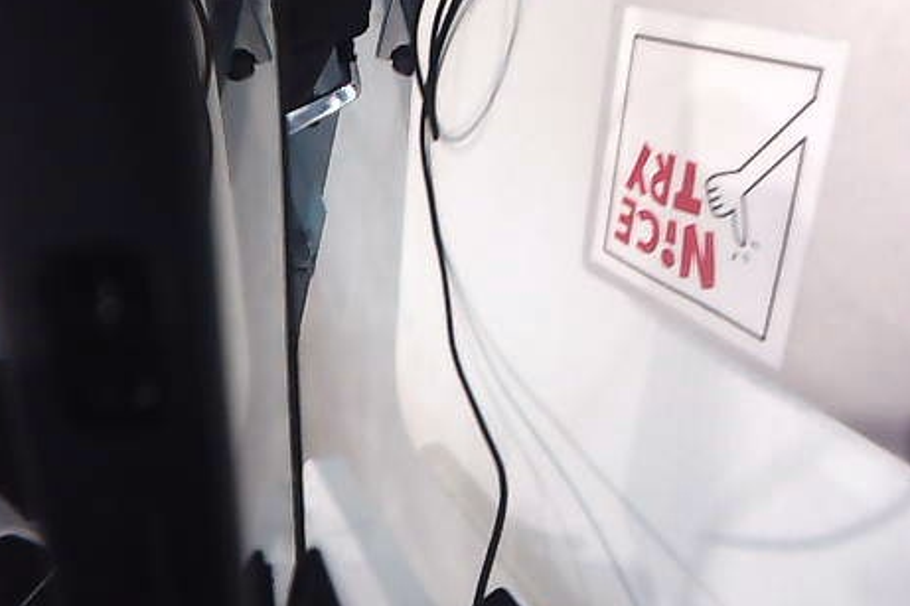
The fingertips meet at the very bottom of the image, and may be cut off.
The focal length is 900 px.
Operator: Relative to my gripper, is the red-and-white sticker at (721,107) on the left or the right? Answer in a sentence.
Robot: The red-and-white sticker at (721,107) is positioned to the gripper's right.
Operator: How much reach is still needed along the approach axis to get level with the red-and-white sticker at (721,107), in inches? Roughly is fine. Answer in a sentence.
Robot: The axial distance from the jaws to the red-and-white sticker at (721,107) is 7 inches.
